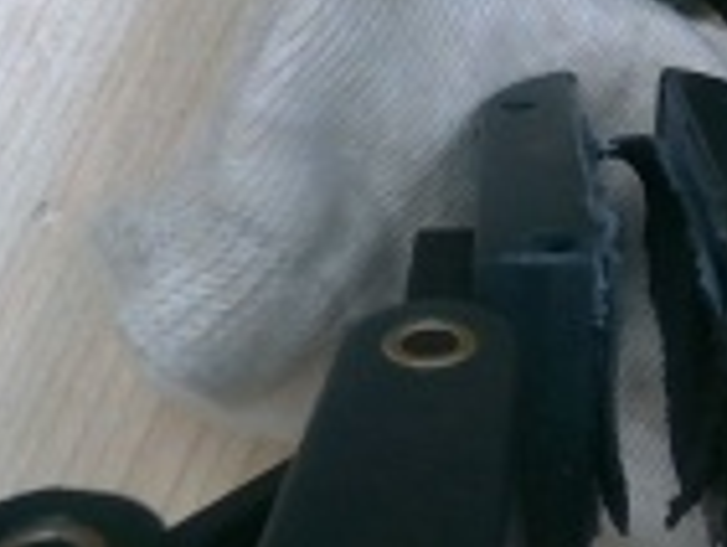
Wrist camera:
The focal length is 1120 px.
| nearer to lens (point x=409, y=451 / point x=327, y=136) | Point x=409, y=451 |
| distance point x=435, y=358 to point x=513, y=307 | 0.6cm |
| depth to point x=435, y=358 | 6.9cm |
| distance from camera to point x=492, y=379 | 6.5cm |
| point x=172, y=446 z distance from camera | 13.0cm |
